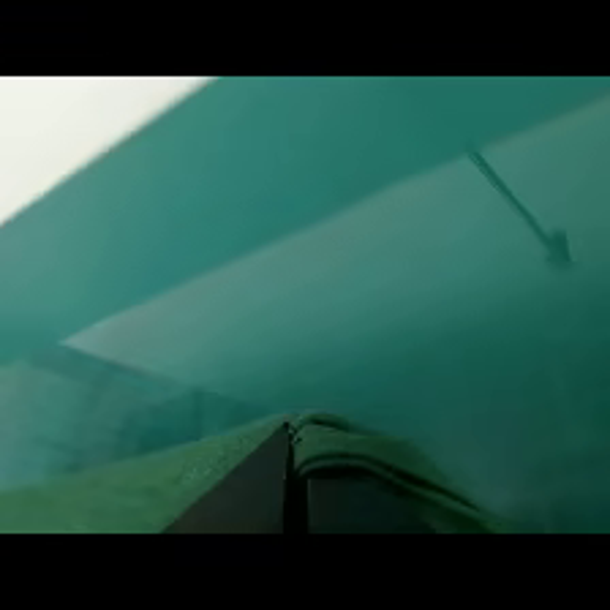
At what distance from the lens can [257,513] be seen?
0.442ft

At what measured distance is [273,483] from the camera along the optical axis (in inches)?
5.94
